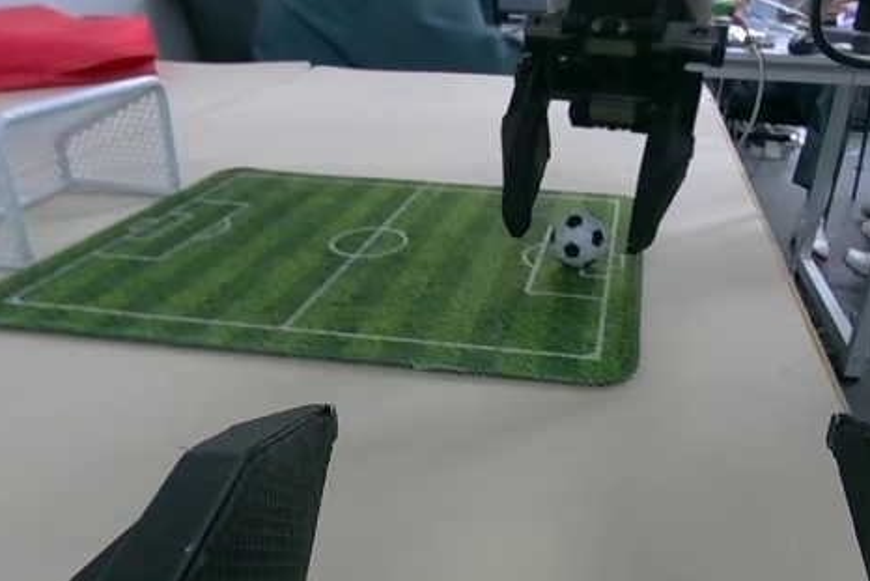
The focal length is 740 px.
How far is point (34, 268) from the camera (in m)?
0.28
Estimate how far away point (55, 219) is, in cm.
33.8
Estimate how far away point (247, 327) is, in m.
0.25
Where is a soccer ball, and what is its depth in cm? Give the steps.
Location: (579, 238)
Edges: (559, 259), (599, 219)
Size in the image = sqrt((599 - 559)^2 + (259 - 219)^2) = 57 px
Real size ≈ 2.2 cm
Distance from the camera = focal length * real size / size in the image = 740 * 2.2 / 57 = 28.6 cm
